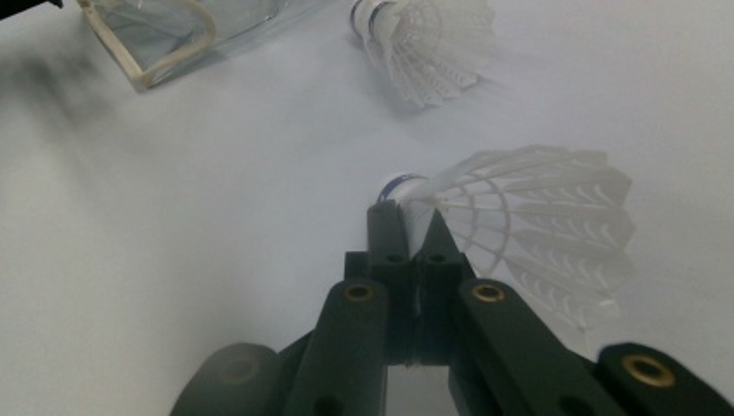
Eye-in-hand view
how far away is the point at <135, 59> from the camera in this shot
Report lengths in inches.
About 11.6 in.
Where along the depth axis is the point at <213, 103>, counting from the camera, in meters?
About 0.248 m.
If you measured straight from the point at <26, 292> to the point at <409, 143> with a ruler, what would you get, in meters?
About 0.202 m.
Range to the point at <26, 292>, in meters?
About 0.180 m.
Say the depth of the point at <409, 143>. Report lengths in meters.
About 0.198 m.
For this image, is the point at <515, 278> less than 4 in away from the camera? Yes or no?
No.
